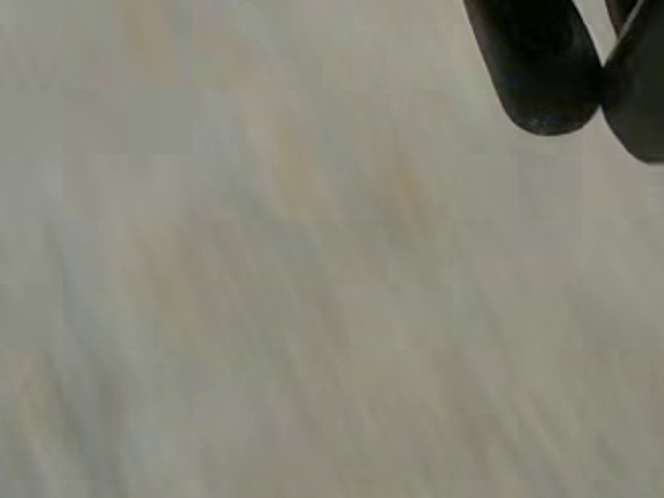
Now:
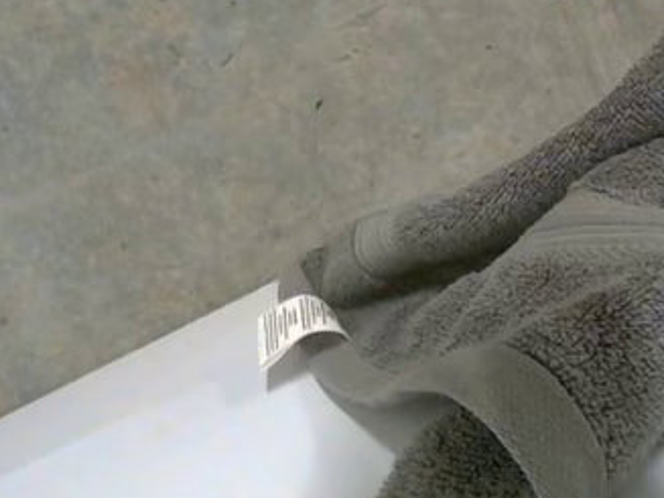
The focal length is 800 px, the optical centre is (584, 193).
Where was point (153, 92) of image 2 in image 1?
out of view
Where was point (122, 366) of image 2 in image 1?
out of view
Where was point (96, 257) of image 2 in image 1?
out of view
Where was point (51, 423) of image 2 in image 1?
out of view
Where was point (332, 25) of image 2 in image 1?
out of view
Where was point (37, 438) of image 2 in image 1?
out of view
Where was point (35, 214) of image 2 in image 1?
out of view
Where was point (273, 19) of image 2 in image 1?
out of view
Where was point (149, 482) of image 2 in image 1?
out of view
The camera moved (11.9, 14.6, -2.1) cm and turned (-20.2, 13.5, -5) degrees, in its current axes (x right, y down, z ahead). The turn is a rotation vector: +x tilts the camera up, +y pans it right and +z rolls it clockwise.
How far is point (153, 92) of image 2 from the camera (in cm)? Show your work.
Same point in image 1: out of view, so can't triangulate
Estimated depth ≈ 52.3 cm
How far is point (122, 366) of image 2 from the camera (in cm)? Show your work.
Same point in image 1: out of view, so can't triangulate
Estimated depth ≈ 51.9 cm
